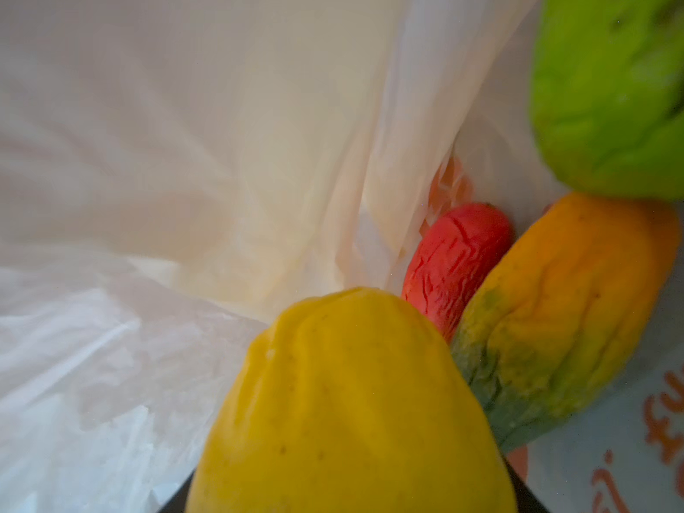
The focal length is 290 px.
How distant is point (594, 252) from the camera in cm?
7.6

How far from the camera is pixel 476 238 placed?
0.119m

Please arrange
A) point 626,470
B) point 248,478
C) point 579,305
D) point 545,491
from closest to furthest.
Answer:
point 248,478
point 579,305
point 626,470
point 545,491

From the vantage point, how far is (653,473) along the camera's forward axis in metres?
0.092

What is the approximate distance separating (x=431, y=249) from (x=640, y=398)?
0.285 feet

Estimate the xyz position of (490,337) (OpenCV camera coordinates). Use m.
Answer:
(0.049, 0.025, 0.093)

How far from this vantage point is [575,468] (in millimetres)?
117

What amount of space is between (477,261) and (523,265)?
2.9 centimetres

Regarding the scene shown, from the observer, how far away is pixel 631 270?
0.238 feet

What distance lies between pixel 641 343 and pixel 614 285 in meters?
0.037

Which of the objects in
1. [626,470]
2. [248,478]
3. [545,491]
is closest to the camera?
[248,478]

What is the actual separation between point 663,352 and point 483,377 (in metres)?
0.056

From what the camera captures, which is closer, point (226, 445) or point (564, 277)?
point (226, 445)

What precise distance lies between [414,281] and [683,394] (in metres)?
0.095

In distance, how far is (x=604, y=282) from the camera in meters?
0.075

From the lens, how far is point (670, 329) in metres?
0.084

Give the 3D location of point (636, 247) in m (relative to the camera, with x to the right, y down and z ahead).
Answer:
(0.077, -0.002, 0.071)

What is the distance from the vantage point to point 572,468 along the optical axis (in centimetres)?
11.8

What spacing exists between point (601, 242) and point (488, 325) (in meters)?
0.038

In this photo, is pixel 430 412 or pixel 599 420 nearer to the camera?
pixel 430 412

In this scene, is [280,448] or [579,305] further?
[579,305]

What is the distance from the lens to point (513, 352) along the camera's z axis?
88mm

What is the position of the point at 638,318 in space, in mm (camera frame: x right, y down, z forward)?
(82, 16, 75)
